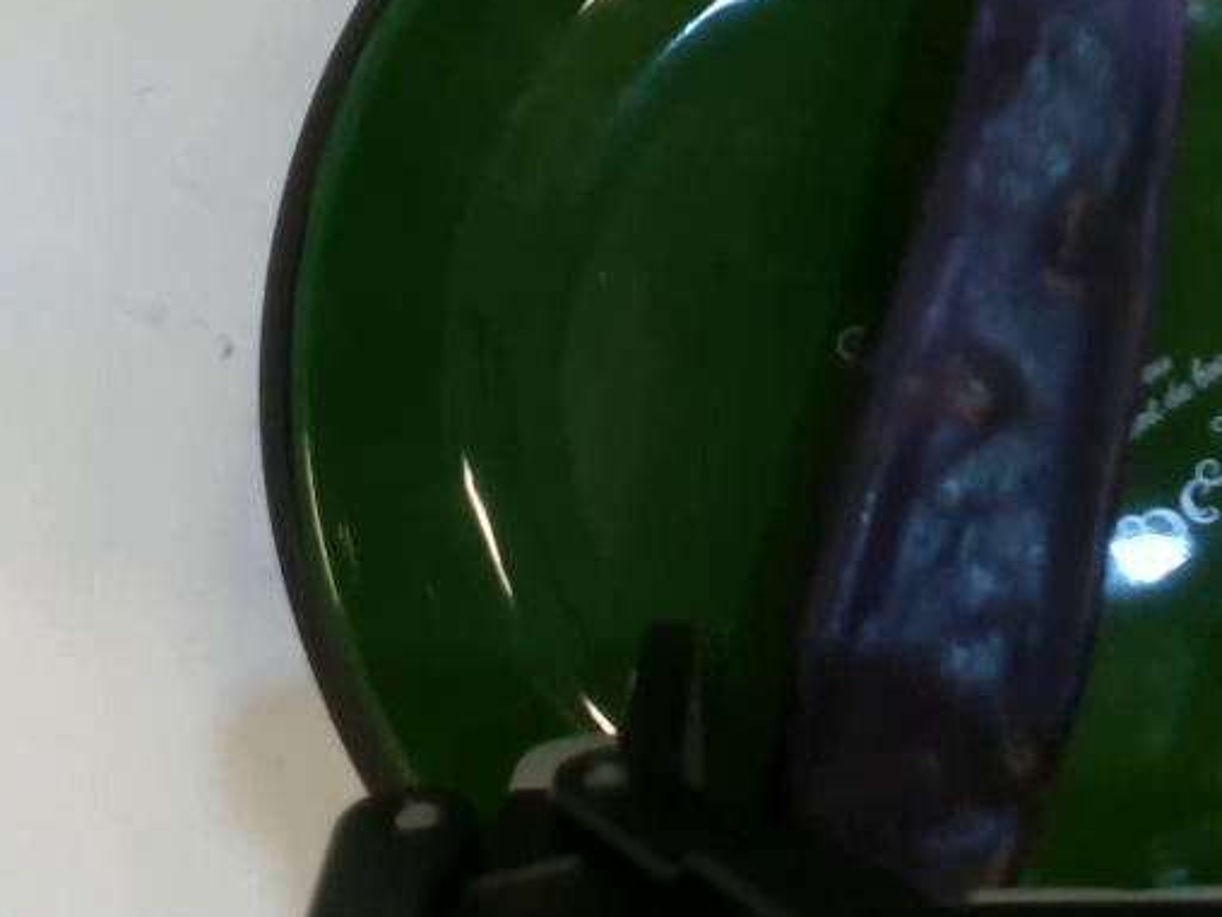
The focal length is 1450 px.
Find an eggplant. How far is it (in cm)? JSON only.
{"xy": [1001, 456], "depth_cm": 19.0}
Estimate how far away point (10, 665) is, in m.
0.23
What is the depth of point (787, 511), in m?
0.23
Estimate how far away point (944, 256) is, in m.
0.20
